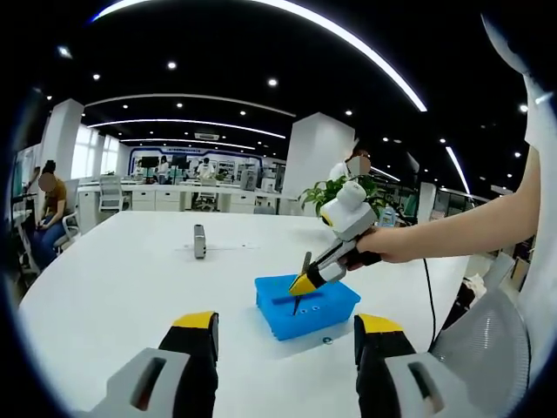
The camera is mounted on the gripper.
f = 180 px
Taking the spot at pixel (231,296) as the reference, the spot at pixel (281,165) is farther away by 454.7 cm.
From where the picture was taken, the spot at pixel (150,202) is about 196.4 cm away.
The actual distance between the spot at pixel (281,165) and the spot at pixel (160,312) is close to 498.2 cm.
From where the picture was taken, the spot at pixel (160,312) is about 23.1 cm away.
The camera is separated from the spot at pixel (227,244) by 59.8 cm.
Between the spot at pixel (202,305) and the spot at pixel (156,178), the lens is nearest to the spot at pixel (202,305).
The distance of the spot at pixel (202,305) from the spot at pixel (156,178) is about 555.7 cm.
